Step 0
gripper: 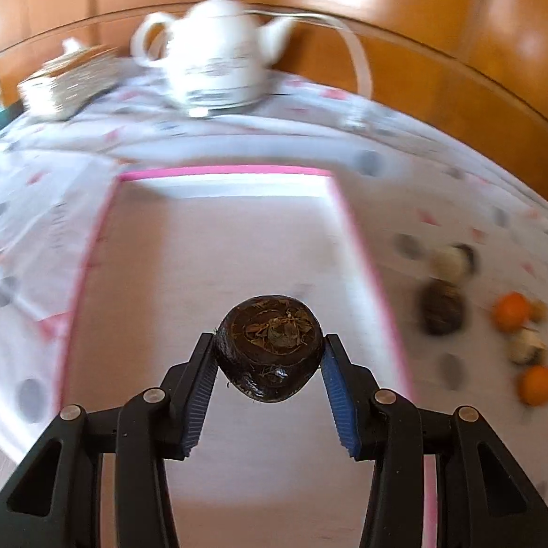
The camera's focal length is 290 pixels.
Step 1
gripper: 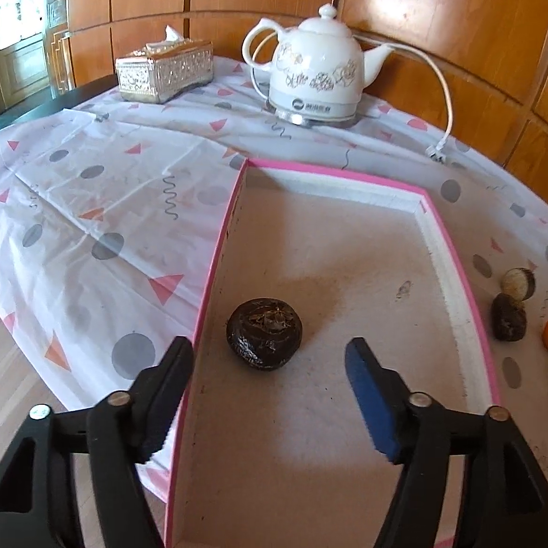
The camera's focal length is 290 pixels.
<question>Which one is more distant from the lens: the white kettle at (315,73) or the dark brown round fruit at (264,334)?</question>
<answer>The white kettle sits farther back.</answer>
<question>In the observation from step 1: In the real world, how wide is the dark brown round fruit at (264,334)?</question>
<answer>Just about 4.1 centimetres.</answer>
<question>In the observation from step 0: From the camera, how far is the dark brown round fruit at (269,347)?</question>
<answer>Roughly 10.1 centimetres from the viewpoint.</answer>
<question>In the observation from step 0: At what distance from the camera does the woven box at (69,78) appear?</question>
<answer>Maybe 31.5 centimetres.</answer>
